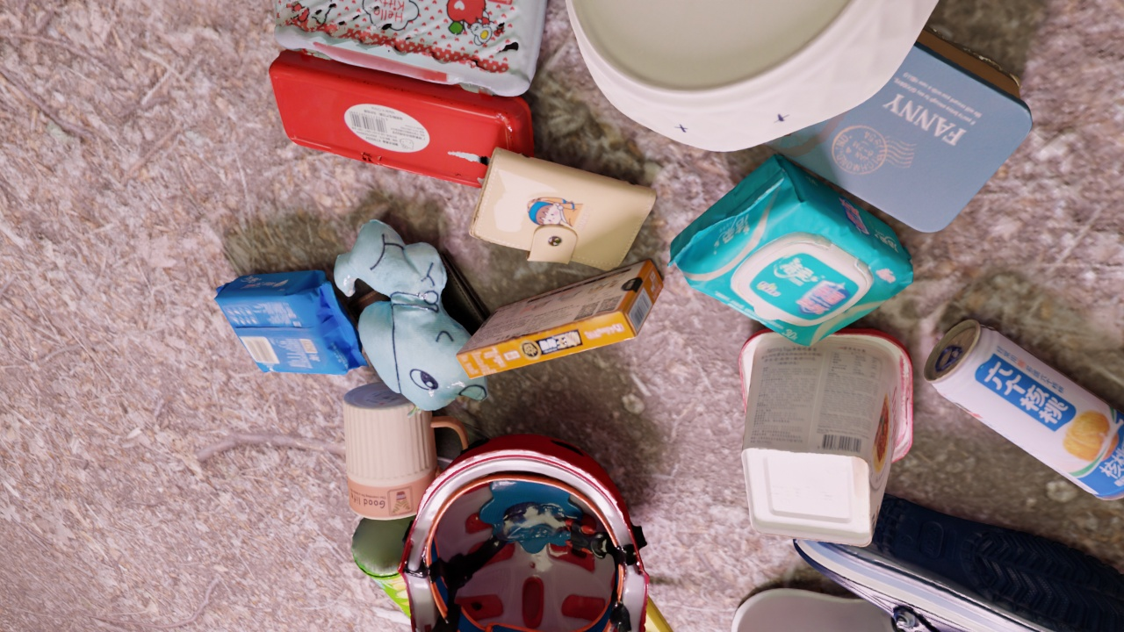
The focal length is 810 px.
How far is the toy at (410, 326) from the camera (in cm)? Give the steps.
Edge pixels: (369, 220), (445, 406)
Physical size: about 16.7 cm
Size in pixels = sqrt((445 - 369)^2 + (406 - 220)^2) = 201 px
Depth = focal length * physical size / size in pixels = 810 * 16.7 / 201 = 67.3 cm
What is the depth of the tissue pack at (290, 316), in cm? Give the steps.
Edge pixels: (218, 288), (366, 363)
Physical size: about 15.1 cm
Size in pixels = sqrt((366 - 218)^2 + (363 - 288)^2) = 166 px
Depth = focal length * physical size / size in pixels = 810 * 15.1 / 166 = 73.7 cm
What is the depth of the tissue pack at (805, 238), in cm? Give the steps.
Edge pixels: (711, 206), (871, 311)
Physical size: about 11.9 cm
Size in pixels = sqrt((871 - 711)^2 + (311 - 206)^2) = 191 px
Depth = focal length * physical size / size in pixels = 810 * 11.9 / 191 = 50.5 cm
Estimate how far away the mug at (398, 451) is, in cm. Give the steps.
Edge pixels: (382, 383), (382, 520)
Physical size: about 12.7 cm
Size in pixels = 520 - 383 = 137 px
Depth = focal length * physical size / size in pixels = 810 * 12.7 / 137 = 75.1 cm
